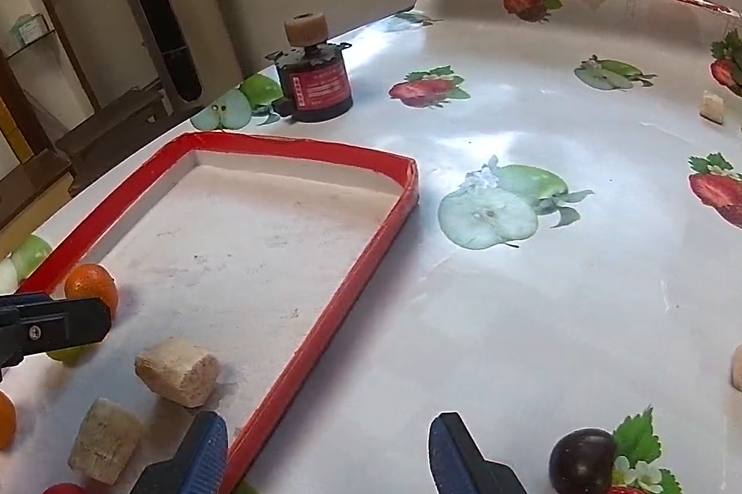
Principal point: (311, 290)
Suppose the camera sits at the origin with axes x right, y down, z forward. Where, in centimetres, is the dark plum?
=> 9.2, 5.3, 13.8
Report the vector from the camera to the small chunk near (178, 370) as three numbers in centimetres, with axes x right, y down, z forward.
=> -6.4, 2.9, 19.2
